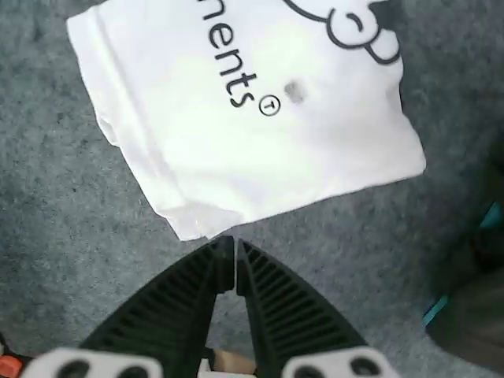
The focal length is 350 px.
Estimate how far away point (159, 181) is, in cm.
22.5
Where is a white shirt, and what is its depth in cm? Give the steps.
Pixel: (236, 126)
Edges: (105, 136), (398, 46)
Apparent span = √((398 − 105)² + (136 − 46)²) = 307 px
Actual span ≈ 18.4 cm
Distance = focal length × actual span ÷ apparent span = 350 × 18.4 ÷ 307 = 21.0 cm
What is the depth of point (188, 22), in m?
0.20
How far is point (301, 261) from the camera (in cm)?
25.5
